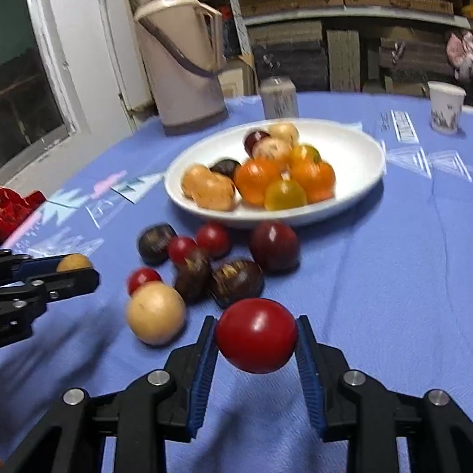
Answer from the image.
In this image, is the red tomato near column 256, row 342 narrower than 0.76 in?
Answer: No
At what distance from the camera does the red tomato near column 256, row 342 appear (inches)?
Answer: 3.9
